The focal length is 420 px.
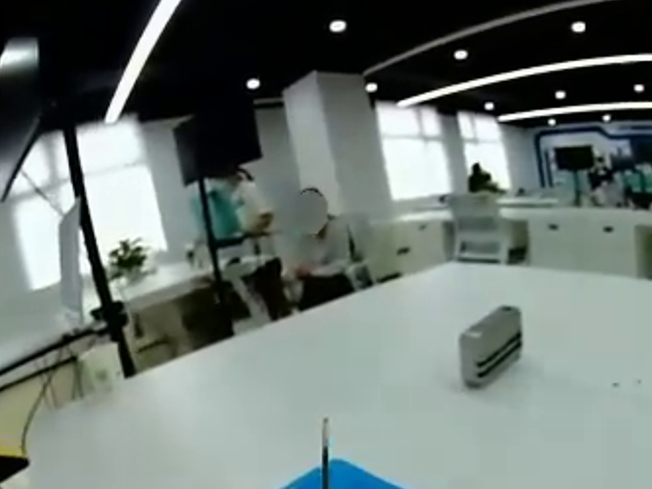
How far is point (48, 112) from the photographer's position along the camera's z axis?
555mm

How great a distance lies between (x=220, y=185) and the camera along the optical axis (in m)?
1.927

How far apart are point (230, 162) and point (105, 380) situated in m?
1.414

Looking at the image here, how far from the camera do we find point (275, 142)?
16.455 feet

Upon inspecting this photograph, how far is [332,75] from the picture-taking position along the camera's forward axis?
168.15 inches

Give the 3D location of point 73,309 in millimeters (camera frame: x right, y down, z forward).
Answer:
(-527, 106, 746)

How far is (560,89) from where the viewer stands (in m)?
5.175

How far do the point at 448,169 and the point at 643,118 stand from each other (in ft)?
10.367

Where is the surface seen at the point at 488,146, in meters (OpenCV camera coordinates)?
(2.602, -1.732, 6.367)

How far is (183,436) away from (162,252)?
4204 millimetres

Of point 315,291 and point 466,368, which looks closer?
point 466,368

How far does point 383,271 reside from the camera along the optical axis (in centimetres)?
417.2

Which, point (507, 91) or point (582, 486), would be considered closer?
point (582, 486)

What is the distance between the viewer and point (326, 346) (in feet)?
2.196

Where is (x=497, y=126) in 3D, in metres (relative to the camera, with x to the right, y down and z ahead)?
(2.802, -2.113, 6.377)

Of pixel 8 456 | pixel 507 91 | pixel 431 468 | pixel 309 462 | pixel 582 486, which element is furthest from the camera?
pixel 507 91

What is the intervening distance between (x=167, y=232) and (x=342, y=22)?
2802 millimetres

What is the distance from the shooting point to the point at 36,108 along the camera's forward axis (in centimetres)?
54.7

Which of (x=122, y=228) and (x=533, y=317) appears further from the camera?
(x=122, y=228)

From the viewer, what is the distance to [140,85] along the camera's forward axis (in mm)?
3838

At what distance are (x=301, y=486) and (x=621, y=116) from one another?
6566 mm

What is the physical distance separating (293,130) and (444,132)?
2.758 meters

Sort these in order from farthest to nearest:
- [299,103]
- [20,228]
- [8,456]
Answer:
[299,103], [20,228], [8,456]
